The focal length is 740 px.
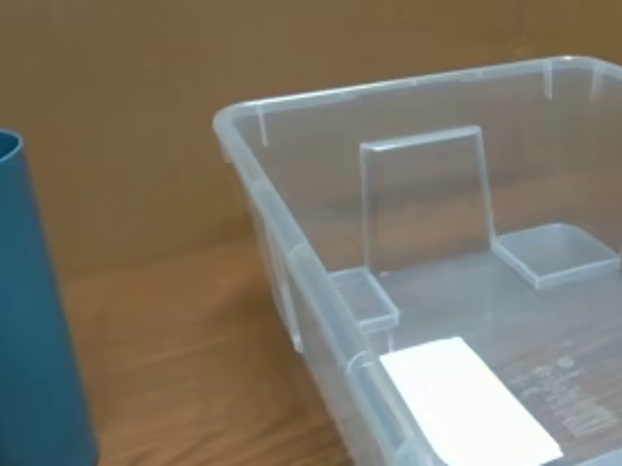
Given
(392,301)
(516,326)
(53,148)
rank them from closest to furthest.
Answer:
(516,326)
(392,301)
(53,148)

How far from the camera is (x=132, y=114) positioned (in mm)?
581

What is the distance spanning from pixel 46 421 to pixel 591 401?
0.271 meters

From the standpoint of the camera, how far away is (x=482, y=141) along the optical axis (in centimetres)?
52.6

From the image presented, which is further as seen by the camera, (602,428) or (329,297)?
(602,428)

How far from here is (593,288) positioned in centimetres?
47.7

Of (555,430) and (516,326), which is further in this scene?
(516,326)

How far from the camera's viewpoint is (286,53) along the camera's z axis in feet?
1.941

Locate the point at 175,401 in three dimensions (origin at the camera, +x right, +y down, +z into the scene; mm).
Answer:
(-76, 97, 436)

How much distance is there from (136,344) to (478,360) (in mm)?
226

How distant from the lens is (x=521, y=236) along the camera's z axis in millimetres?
554

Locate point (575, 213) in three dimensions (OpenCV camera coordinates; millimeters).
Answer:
(206, -16, 551)

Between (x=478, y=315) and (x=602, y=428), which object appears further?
(x=478, y=315)

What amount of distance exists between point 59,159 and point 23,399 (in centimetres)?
27.0

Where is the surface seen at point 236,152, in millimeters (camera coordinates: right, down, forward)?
(-37, -41, 398)

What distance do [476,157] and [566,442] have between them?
9.39 inches

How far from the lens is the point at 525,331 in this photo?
442mm

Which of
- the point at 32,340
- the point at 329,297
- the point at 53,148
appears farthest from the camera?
the point at 53,148

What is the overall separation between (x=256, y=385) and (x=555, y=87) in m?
0.297

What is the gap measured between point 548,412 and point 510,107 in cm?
24.2

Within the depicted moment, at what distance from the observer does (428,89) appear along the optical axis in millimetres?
504

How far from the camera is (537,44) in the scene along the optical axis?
64.1 centimetres

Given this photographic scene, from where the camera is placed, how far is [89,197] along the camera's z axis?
0.597 meters
